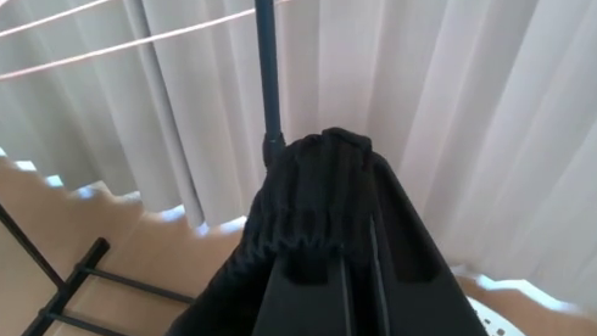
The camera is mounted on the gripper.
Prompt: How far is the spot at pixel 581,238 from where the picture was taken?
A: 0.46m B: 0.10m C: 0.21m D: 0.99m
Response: D

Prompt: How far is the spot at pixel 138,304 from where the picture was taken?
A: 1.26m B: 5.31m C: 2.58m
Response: A

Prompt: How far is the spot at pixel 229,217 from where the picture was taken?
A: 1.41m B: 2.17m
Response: A

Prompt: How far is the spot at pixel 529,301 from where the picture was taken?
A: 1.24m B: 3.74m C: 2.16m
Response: A

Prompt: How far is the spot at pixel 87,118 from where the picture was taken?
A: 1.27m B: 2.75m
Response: A

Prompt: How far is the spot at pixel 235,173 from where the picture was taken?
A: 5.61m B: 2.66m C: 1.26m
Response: C

